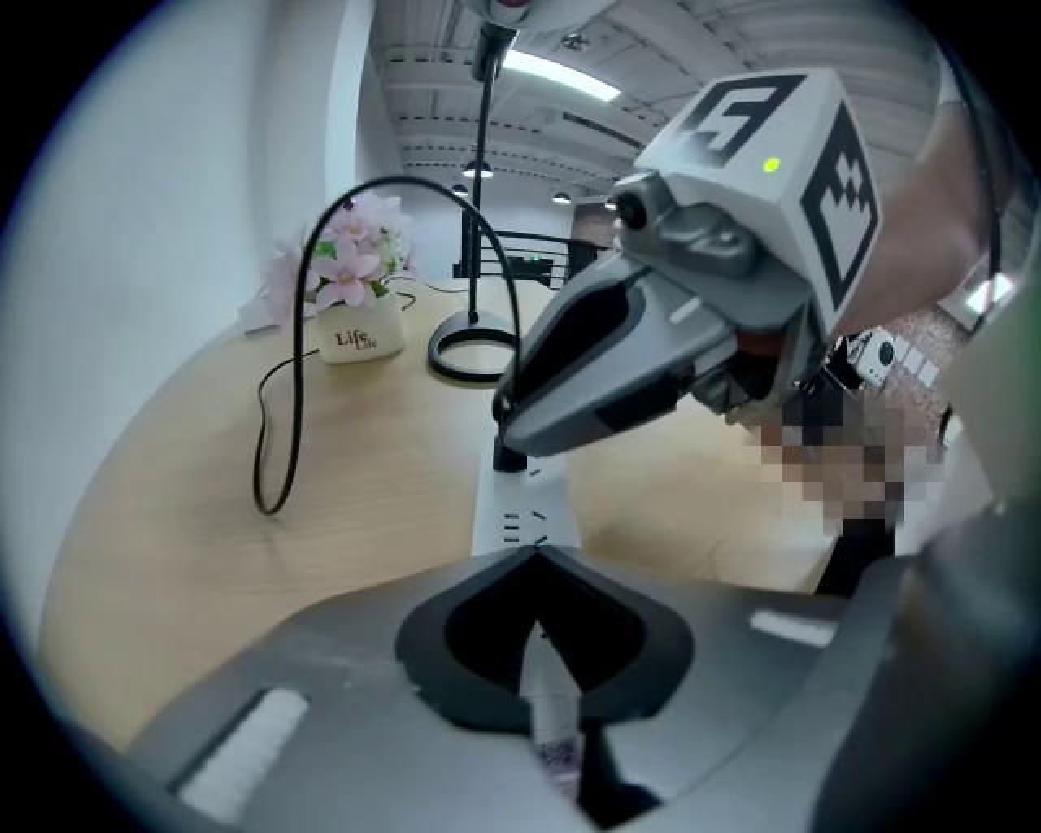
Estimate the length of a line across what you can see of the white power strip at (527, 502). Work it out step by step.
Real span ≈ 5.6 cm
Opposite edges: (477, 502), (571, 502)
Span in the image = 571 - 477 = 94 px
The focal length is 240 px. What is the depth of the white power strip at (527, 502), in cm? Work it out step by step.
Depth = focal length * real span / span in the image = 240 * 5.6 / 94 = 14.3 cm
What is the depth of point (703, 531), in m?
0.154
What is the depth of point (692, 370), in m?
0.086
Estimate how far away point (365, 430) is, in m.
0.202
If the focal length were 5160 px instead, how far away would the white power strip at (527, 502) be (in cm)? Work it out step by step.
Depth = focal length * real span / span in the image = 5160 * 5.6 / 94 = 307.4 cm
